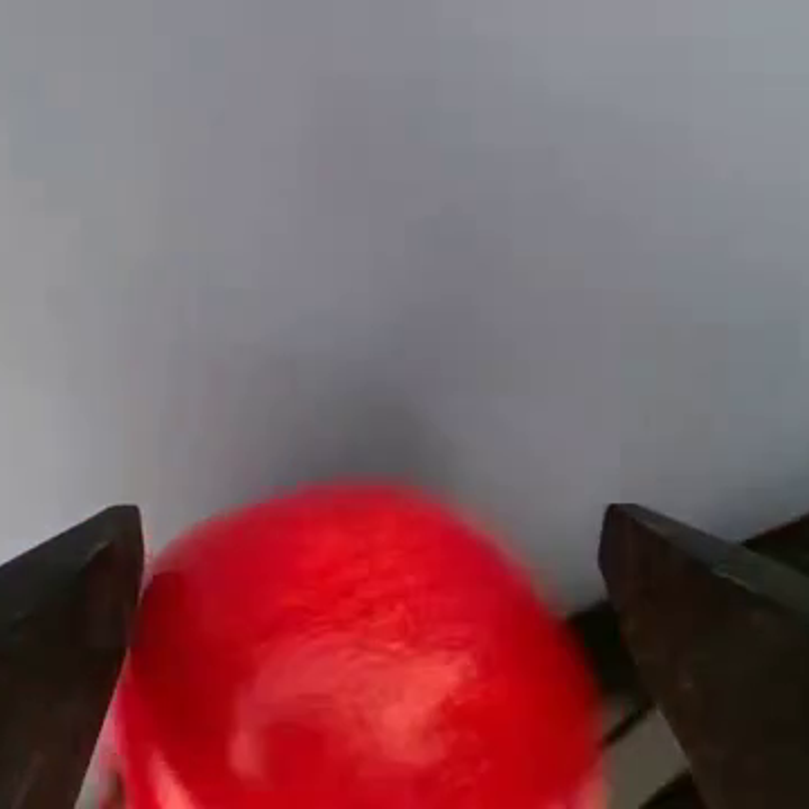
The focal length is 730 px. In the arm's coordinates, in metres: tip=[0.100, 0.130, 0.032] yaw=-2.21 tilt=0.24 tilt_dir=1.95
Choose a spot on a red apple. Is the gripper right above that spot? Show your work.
Red apple: pixel (358, 655)
Spot straight below the gripper: (369, 530)
Gap right in the picture ≈ 0.000 m
Gap up in the picture ≈ -0.008 m
Picture right, in the arm's axes = (cos(yaw), sin(yaw)) = (cos(-2.21), sin(-2.21)) = (-0.597, -0.803)
Picture up, in the arm's axes = (-sin(yaw), cos(yaw)) = (0.803, -0.597)
Move = gap right × picture right + gap up × picture up = 0.000 × (-0.597, -0.803) + (-0.008) × (0.803, -0.597) = (-0.006, 0.005) m
Target = tip + move = (0.100, 0.130) + (-0.006, 0.005) = (0.094, 0.135) m
Distance to move = √((-0.006)² + 0.005²) = 0.008 m
Lined up (within 0.02 m)? 0.008 < 0.02, so yes
